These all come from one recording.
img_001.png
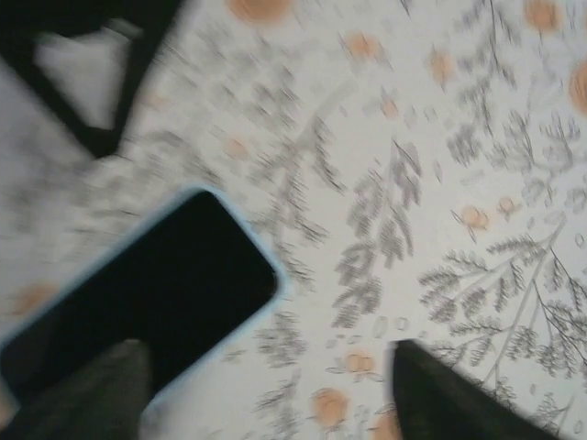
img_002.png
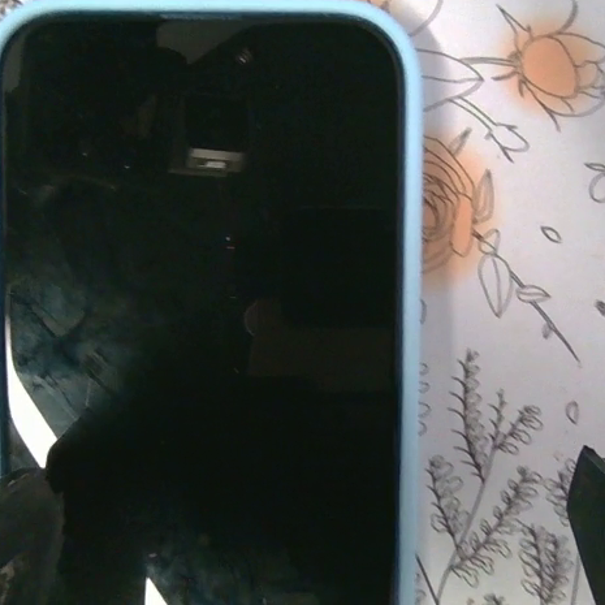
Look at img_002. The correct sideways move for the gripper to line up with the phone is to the left.
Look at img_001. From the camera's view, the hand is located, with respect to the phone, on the right.
